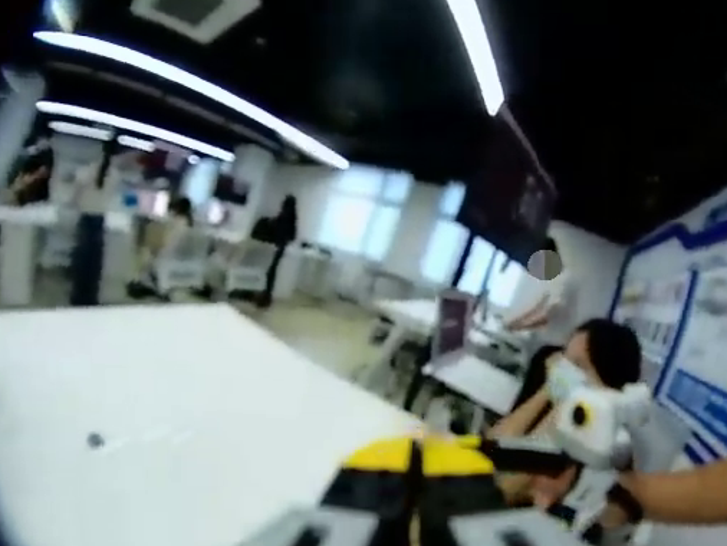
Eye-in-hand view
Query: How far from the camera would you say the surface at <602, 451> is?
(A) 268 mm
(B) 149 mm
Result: (B)
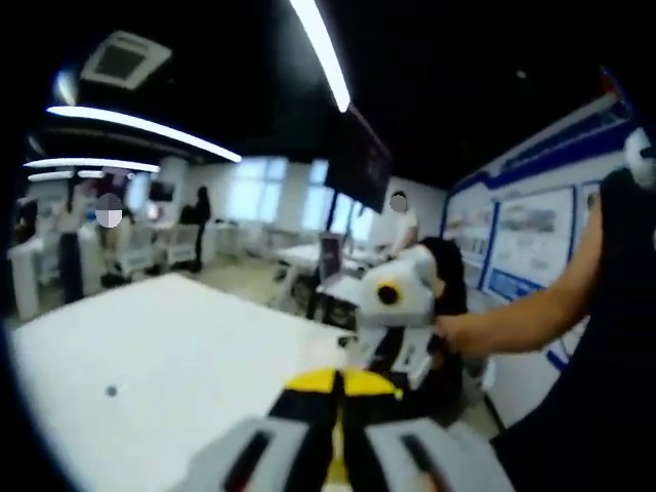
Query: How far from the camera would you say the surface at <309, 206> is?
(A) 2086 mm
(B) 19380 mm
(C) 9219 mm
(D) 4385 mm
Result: (D)
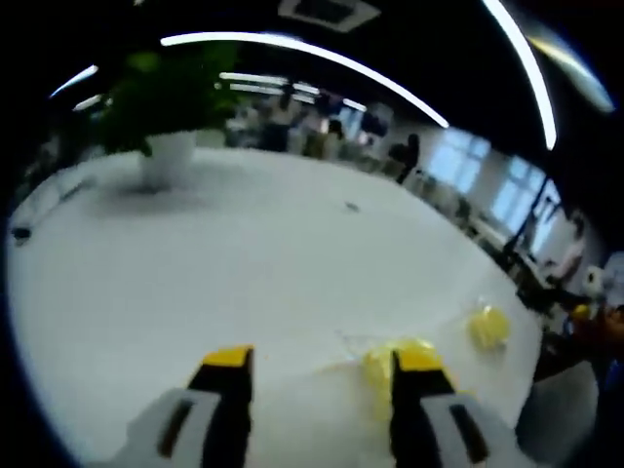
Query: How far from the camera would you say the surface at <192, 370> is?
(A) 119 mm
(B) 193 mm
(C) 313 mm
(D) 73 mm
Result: (A)
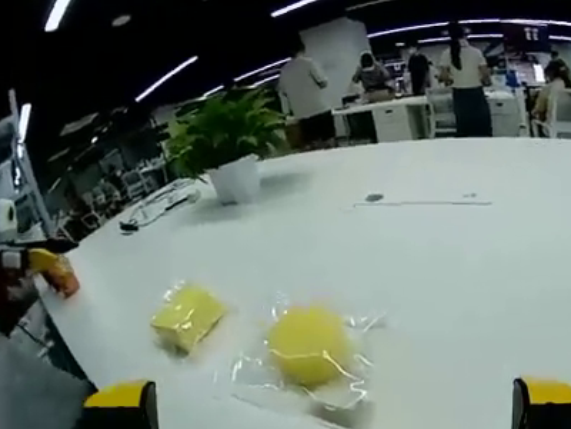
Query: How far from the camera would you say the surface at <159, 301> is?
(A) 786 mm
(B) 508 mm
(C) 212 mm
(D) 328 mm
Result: (B)
